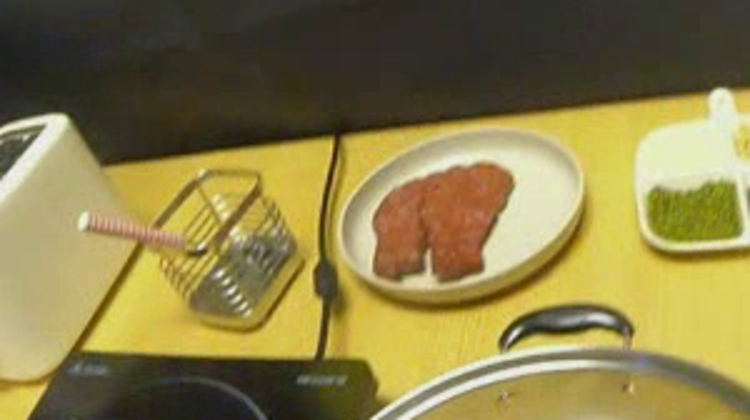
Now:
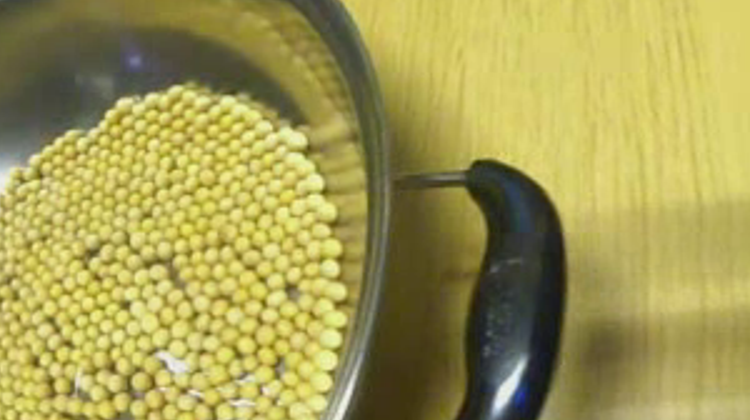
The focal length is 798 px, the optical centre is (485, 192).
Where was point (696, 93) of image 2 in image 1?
out of view
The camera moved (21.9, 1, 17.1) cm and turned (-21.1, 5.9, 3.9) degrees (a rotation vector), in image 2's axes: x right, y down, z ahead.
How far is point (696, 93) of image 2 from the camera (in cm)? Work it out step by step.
Same point in image 1: out of view, so can't triangulate
Depth ≈ 26.8 cm
